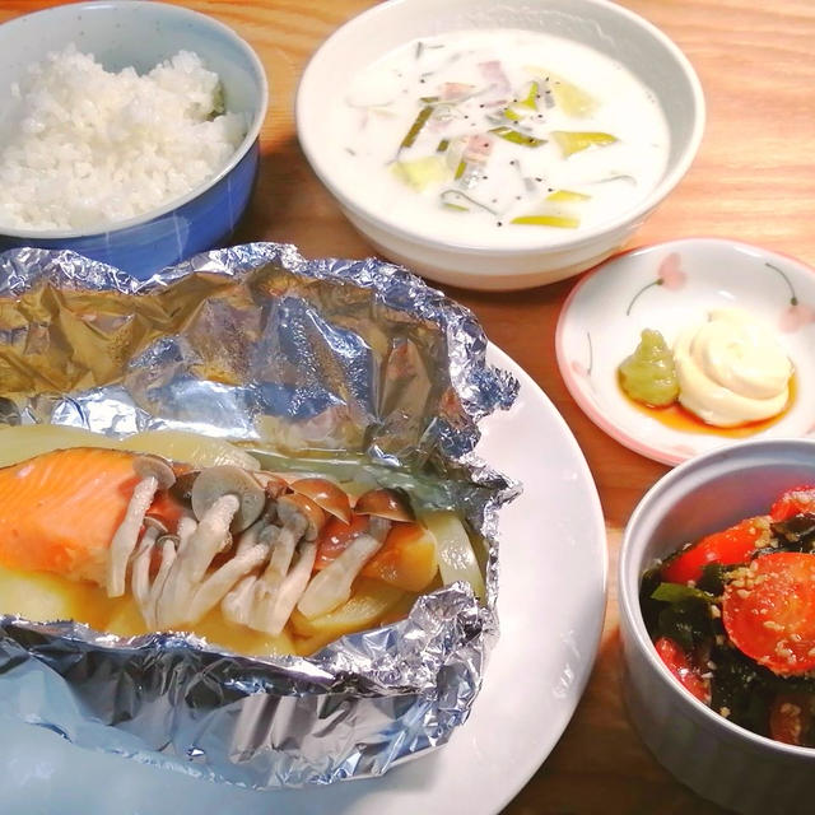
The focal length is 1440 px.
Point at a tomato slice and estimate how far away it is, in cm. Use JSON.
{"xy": [716, 550], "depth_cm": 47.3}
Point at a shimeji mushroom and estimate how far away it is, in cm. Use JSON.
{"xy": [210, 539], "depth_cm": 49.4}
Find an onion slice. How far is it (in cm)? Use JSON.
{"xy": [455, 552], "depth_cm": 50.5}
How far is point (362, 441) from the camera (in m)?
0.57
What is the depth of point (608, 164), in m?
0.66
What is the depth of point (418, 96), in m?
0.70
